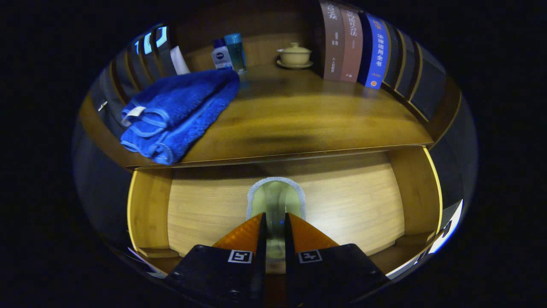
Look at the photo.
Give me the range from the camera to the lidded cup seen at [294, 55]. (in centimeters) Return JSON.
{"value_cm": 21.5}
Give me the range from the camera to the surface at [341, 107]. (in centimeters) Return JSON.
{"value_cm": 16.2}
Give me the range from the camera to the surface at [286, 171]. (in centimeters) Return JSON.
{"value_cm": 25.0}
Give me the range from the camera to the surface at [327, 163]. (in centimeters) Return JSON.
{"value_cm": 25.1}
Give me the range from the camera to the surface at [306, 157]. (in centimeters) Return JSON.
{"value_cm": 12.9}
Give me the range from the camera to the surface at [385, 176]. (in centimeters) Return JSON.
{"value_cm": 22.5}
